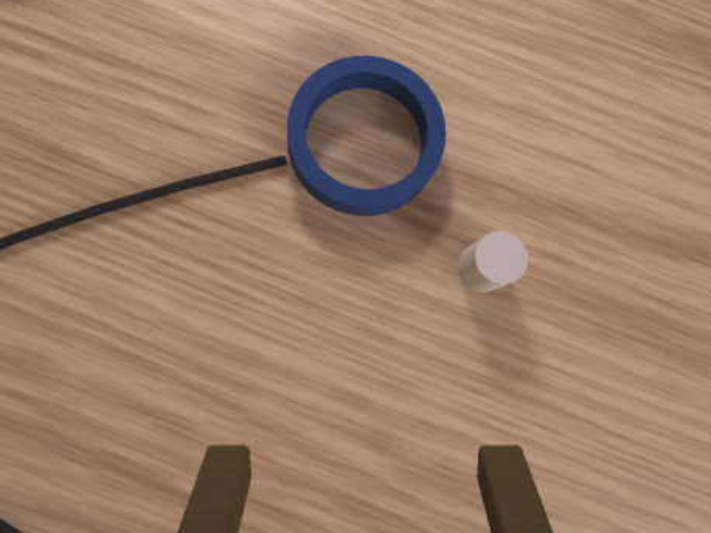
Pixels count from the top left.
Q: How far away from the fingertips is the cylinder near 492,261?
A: ~257 mm
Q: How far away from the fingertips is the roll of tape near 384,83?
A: ~321 mm
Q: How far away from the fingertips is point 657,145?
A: ~386 mm
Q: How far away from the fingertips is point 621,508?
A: ~330 mm
